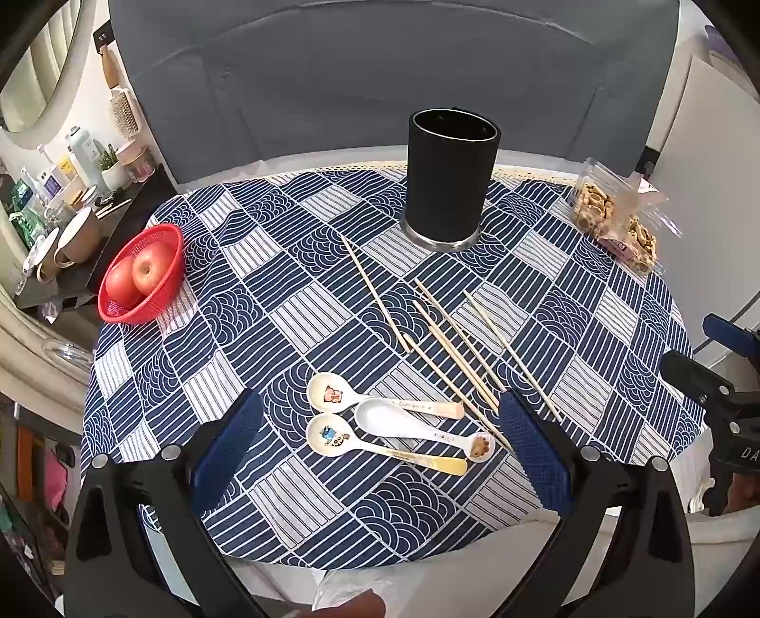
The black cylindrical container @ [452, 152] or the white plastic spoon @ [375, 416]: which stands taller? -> black cylindrical container
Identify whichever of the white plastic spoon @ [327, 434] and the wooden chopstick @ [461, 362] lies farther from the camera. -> wooden chopstick
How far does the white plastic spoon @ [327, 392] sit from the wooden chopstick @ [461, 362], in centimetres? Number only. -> 14.3
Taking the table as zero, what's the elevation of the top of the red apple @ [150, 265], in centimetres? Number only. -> 7.7
